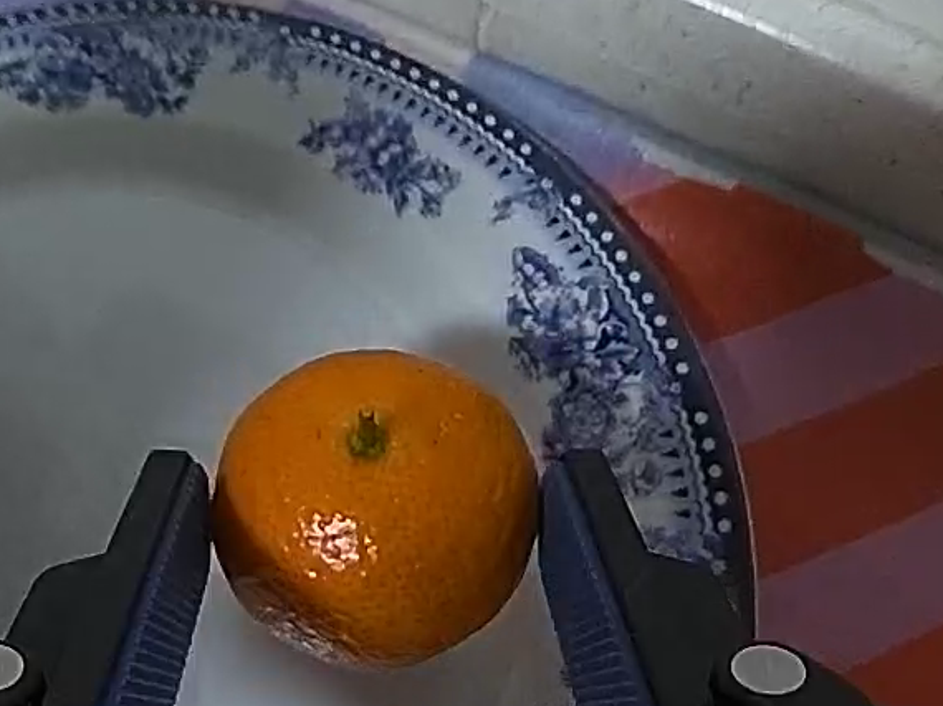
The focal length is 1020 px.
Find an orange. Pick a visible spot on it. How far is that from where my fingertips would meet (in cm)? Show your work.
Where the fingertips would meet: at (383, 483), depth ≈ 12.9 cm
Orange: at (373, 493), depth ≈ 10.5 cm
Ahead = object depth - fingertip depth = 10.5 - 12.9 = -2.4 cm
Right of the fingertips ≈ -0.1 cm
Down from the fingertips ≈ -0.6 cm
Total distance = √(ahead² + right² + down²) = √((-2.4)² + (-0.1)² + (-0.6)²) = 2.5 cm
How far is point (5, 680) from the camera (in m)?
0.072
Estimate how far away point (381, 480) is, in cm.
10.5
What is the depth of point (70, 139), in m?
0.190
